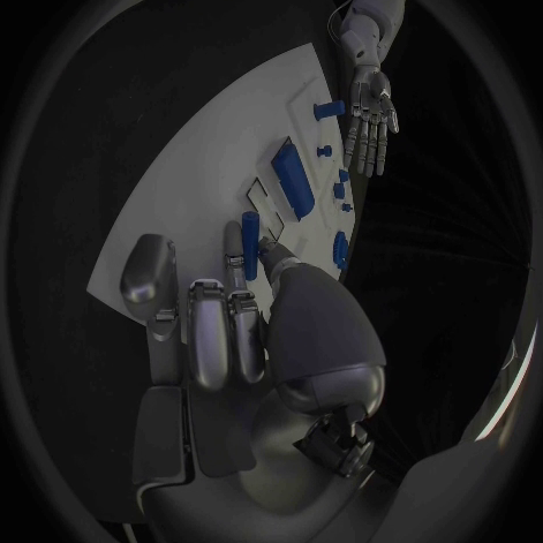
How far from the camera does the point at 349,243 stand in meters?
0.432

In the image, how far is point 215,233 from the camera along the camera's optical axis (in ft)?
0.402

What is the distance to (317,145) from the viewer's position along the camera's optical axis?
0.198 meters

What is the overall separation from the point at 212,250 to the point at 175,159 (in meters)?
0.065

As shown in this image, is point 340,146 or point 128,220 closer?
point 128,220

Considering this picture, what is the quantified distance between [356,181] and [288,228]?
0.374 metres

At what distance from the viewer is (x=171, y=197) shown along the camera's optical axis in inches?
3.64

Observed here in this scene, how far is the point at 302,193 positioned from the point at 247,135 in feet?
0.237

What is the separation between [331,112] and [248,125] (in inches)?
5.08

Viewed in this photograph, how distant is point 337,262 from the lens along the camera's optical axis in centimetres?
32.8

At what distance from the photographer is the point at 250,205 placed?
14.2 cm

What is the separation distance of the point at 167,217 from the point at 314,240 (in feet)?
0.684

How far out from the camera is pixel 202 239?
0.116m

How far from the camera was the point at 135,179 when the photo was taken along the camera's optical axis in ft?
0.236

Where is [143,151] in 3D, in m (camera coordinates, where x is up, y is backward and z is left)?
(0.065, -0.071, 0.086)

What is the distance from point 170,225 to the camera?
9.6 centimetres

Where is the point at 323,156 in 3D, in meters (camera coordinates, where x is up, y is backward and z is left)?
(0.146, -0.214, -0.083)

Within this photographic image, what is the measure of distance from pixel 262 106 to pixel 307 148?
0.079 m

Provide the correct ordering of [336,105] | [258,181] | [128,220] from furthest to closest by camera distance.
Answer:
[336,105] → [258,181] → [128,220]

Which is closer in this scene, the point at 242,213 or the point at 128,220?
the point at 128,220

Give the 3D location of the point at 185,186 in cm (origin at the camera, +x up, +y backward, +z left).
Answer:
(5.1, -9.8, 6.4)

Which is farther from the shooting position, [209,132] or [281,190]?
[281,190]

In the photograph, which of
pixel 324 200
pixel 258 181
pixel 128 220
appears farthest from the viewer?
pixel 324 200
